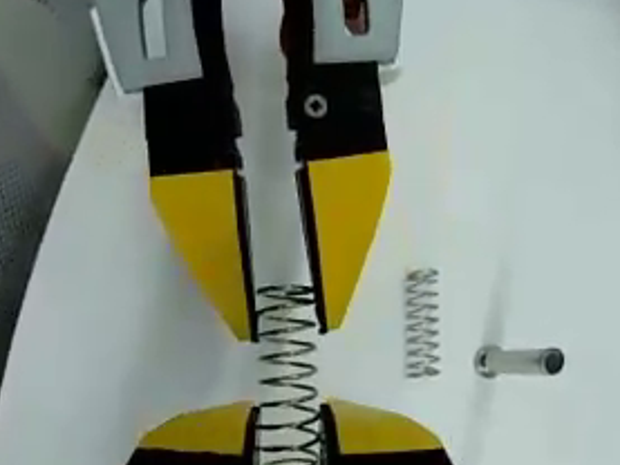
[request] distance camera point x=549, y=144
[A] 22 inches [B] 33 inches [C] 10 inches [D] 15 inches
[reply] C
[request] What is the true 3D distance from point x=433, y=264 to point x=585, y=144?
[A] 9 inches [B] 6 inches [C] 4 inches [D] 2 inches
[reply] B
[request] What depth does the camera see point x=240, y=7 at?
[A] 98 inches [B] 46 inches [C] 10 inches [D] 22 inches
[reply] C
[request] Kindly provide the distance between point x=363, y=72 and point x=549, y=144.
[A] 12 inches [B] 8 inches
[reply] B
